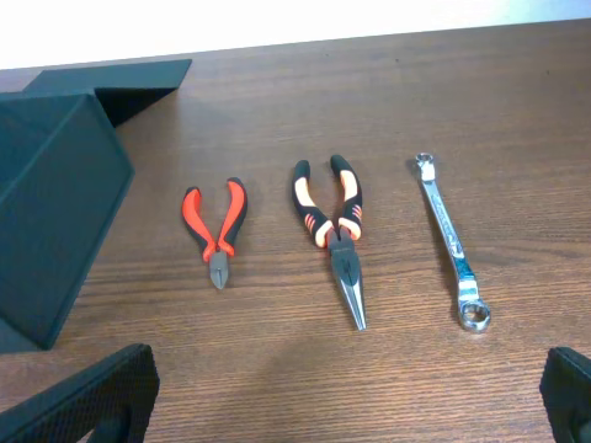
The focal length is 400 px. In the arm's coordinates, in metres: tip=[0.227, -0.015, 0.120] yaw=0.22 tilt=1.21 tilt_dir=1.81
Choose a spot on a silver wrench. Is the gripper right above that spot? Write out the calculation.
Silver wrench: at (446, 236)
Going straight down, the gripper lands: below the image
Offset right in the image ≈ 0.064 m
Offset up in the image ≈ 0.154 m
Image right, in the arm's axes = (cos(yaw), sin(yaw)) = (cos(0.22), sin(0.22)) = (0.976, 0.218)
Image up, in the arm's axes = (-sin(yaw), cos(yaw)) = (-0.218, 0.976)
Move = offset right * image right + offset up * image up = 0.064 * (0.976, 0.218) + 0.154 * (-0.218, 0.976) = (0.029, 0.164) m
Goal = tip + move = (0.227, -0.015) + (0.029, 0.164) = (0.256, 0.149) m
Length of the move = sqrt(0.029^2 + 0.164^2) = 0.167 m
Lined up (within 0.02 m)? 0.167 >= 0.02, so no
